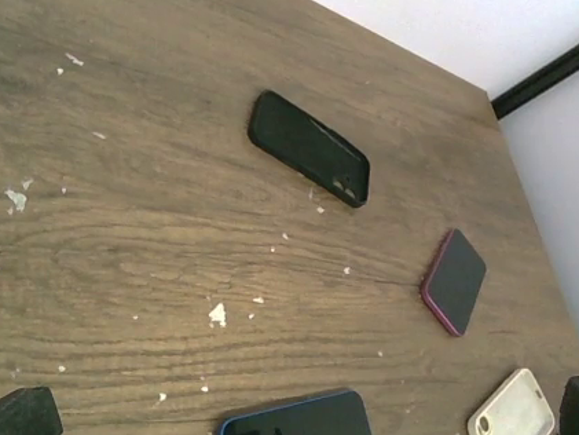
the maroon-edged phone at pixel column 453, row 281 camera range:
0.624 m
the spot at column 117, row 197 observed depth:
0.410 m
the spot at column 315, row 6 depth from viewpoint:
0.722 m
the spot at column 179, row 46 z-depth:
0.523 m
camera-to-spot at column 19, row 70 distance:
0.405 m
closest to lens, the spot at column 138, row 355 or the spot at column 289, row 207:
The spot at column 138, row 355
